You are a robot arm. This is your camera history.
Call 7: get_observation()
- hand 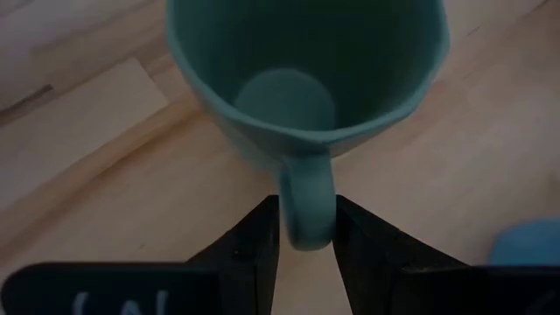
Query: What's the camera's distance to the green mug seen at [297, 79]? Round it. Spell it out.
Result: Sixteen centimetres
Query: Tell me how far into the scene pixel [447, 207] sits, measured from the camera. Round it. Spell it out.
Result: Eighteen centimetres
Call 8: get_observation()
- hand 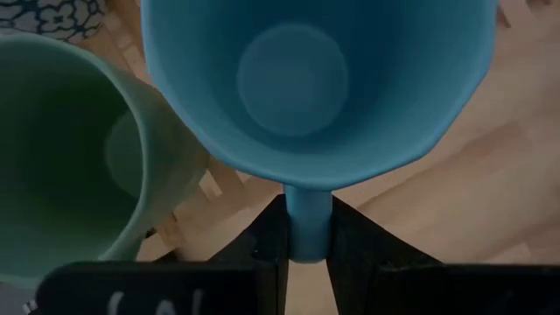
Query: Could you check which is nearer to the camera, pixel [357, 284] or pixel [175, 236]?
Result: Pixel [357, 284]
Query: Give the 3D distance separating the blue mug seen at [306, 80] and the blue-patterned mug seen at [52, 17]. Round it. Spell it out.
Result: Fifteen centimetres
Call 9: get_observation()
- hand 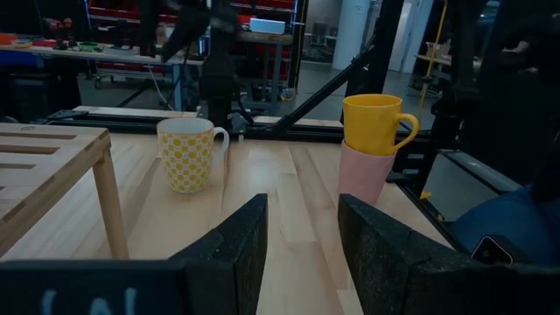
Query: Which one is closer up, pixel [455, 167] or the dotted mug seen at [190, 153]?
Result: The dotted mug seen at [190, 153]
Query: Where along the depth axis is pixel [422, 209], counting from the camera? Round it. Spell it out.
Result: Forty-nine centimetres
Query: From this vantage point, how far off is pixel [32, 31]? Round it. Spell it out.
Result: Three hundred ten centimetres
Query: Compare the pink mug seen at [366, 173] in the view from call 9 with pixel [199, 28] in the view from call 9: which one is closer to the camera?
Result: Pixel [199, 28] in the view from call 9
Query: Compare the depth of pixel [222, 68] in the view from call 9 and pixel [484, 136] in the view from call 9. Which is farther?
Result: Pixel [484, 136] in the view from call 9
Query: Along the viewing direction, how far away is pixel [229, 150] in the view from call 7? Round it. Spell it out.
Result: Eighteen centimetres
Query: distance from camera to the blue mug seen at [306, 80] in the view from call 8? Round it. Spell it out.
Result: Thirteen centimetres
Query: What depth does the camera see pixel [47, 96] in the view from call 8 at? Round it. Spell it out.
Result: Thirteen centimetres
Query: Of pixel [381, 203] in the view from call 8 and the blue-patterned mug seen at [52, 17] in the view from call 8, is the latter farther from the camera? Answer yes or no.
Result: No
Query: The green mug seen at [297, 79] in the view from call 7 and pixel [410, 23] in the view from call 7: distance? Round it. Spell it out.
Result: Seven centimetres
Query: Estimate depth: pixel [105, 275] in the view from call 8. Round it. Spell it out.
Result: Three centimetres
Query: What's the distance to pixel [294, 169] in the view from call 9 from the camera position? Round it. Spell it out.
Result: Fifty-eight centimetres
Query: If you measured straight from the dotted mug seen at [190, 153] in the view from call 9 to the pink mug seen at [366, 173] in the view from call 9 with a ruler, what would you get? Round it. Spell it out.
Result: Twenty-seven centimetres
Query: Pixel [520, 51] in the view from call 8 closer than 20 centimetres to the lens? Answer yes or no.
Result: No
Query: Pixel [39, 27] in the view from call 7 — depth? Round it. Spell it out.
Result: Eighteen centimetres
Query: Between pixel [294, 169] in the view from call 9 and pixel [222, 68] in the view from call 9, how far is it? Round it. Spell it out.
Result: Twenty-six centimetres
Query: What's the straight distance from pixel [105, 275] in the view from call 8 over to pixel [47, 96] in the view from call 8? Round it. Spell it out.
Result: Thirteen centimetres
